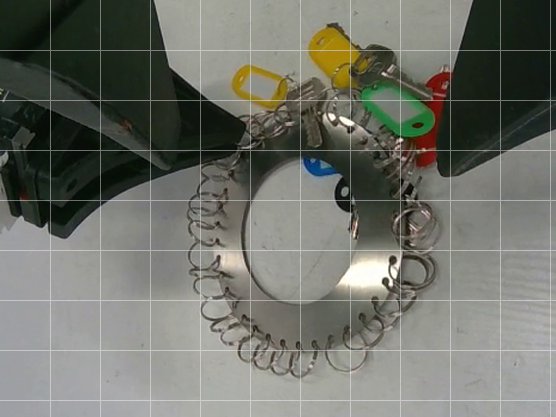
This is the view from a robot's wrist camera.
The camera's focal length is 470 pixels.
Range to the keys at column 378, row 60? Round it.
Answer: roughly 10 inches
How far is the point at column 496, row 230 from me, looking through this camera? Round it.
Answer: roughly 8 inches
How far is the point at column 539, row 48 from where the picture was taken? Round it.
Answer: roughly 3 inches
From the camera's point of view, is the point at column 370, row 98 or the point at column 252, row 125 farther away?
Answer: the point at column 252, row 125
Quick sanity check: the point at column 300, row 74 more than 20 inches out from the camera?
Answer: nope
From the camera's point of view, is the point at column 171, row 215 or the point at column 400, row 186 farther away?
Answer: the point at column 171, row 215
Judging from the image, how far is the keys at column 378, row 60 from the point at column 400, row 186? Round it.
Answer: roughly 3 inches
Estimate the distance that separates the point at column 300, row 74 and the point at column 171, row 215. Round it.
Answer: roughly 6 inches
